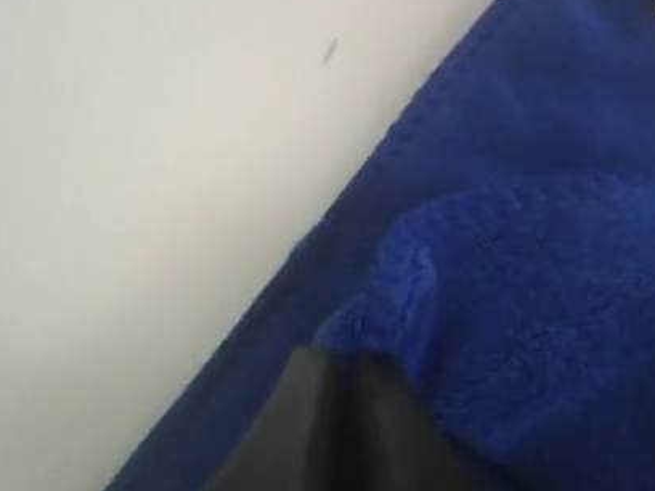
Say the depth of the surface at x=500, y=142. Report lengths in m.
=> 0.182 m
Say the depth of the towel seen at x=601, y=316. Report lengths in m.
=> 0.160 m
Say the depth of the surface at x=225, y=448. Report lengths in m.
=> 0.176 m
